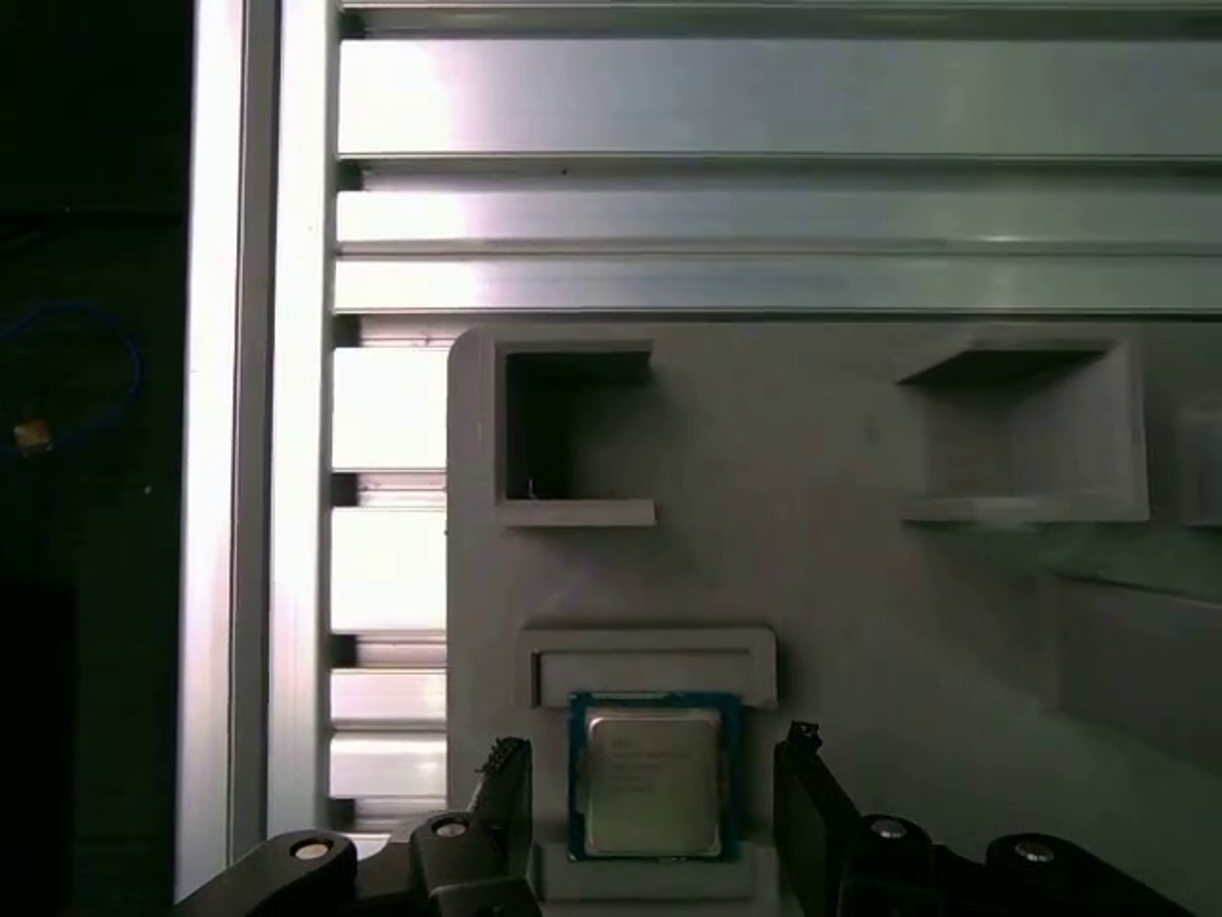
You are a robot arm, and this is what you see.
* **width of the small silvery square cpu seen at <652, 755> in scene:** 3.7 centimeters
